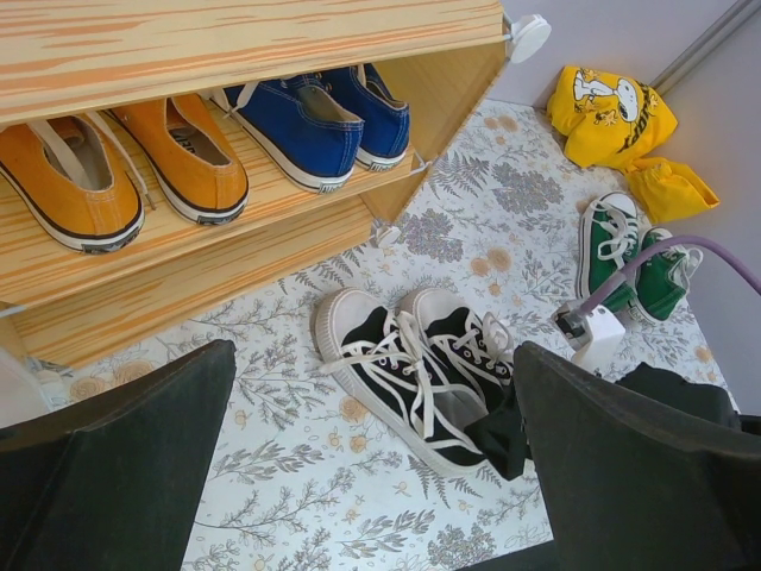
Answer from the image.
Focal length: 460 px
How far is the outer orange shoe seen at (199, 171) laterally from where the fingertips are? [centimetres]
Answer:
For the outer orange shoe seen at (199, 171): 12.7 centimetres left.
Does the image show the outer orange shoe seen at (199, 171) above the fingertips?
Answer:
Yes.
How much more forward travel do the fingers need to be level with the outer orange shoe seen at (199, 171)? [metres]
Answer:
Still 0.194 metres.
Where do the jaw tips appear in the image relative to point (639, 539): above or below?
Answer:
The jaw tips appear above point (639, 539) in the image.
